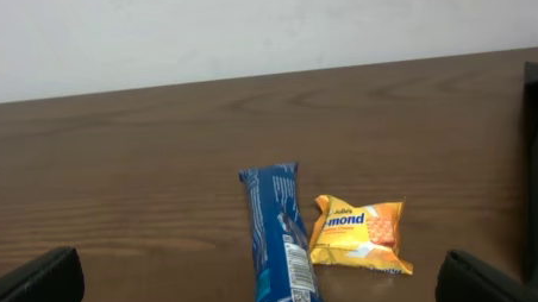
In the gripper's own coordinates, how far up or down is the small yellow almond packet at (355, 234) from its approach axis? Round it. 0.12 m down.
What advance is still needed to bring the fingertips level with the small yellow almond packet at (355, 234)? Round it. 0.15 m.
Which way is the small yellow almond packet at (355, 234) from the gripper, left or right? Right.
